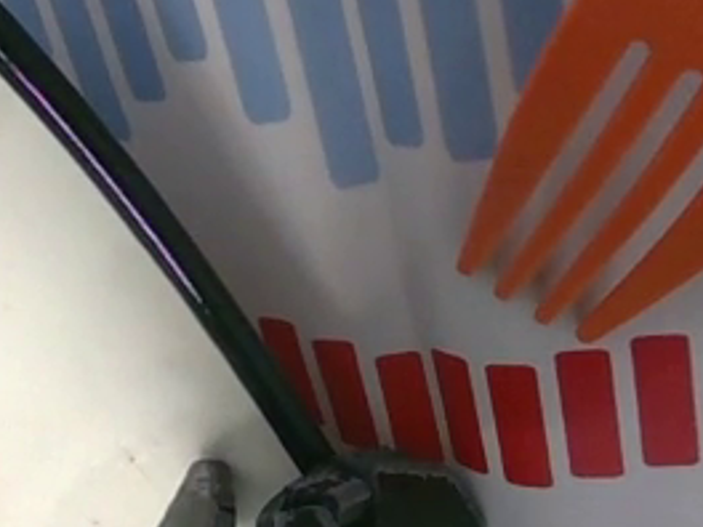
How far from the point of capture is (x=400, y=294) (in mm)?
137

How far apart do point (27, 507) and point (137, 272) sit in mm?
47

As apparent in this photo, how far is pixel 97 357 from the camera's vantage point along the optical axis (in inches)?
5.82

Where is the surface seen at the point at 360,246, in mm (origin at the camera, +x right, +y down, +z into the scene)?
(1, -2, 137)

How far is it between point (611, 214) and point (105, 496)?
3.15 inches

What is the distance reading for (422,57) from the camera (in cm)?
12.2

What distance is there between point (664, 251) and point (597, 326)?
0.012m

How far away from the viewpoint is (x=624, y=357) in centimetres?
12.9

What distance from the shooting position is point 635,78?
114 mm

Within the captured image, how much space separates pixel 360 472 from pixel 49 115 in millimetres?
56

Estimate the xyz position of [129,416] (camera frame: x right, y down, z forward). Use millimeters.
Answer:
(-30, 20, 150)

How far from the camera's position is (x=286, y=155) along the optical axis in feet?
0.444

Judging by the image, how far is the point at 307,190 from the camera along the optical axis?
136 millimetres

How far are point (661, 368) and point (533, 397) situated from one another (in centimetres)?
1.6

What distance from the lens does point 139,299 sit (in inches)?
5.57

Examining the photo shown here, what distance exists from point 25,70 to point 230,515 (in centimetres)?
5.7

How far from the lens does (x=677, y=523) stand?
0.135 meters

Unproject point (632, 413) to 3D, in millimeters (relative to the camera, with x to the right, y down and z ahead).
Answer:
(31, 17, 131)
